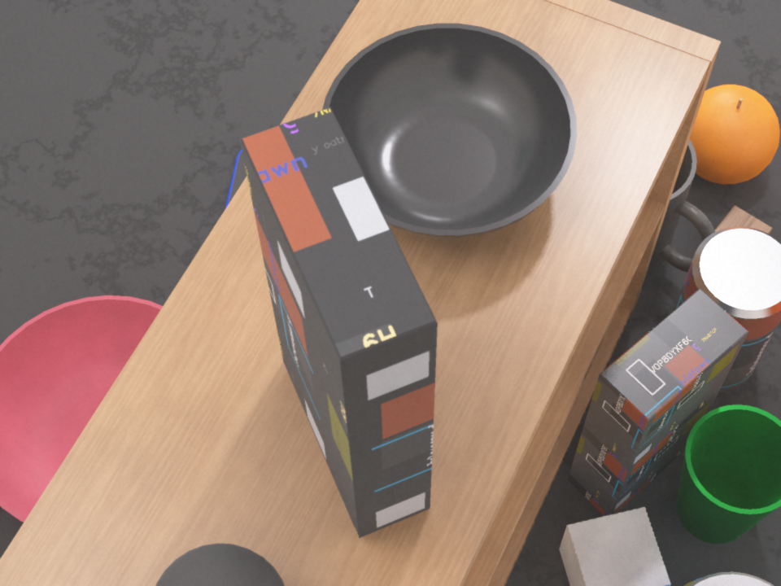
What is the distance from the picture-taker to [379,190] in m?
0.660

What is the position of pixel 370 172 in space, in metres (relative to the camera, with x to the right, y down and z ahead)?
(-0.010, -0.059, 0.665)

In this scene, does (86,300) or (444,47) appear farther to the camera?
(86,300)

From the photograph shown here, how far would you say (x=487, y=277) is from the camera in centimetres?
64.6

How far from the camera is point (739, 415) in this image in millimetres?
840

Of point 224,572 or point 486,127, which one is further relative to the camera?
point 486,127

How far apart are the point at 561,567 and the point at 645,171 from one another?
1.046ft

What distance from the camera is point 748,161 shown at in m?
0.971

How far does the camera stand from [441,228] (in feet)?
2.115

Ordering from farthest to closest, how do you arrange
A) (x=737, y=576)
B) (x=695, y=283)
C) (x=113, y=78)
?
(x=113, y=78), (x=695, y=283), (x=737, y=576)

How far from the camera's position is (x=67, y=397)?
93.8 centimetres

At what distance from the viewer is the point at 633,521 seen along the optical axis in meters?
0.844

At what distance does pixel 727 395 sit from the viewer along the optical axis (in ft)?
3.077

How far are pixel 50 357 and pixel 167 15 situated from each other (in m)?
0.321

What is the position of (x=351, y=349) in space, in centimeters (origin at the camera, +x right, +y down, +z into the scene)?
(-1.2, 1.8, 42.6)

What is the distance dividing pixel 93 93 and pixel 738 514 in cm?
58.7

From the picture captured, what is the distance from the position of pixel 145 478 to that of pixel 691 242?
1.733ft
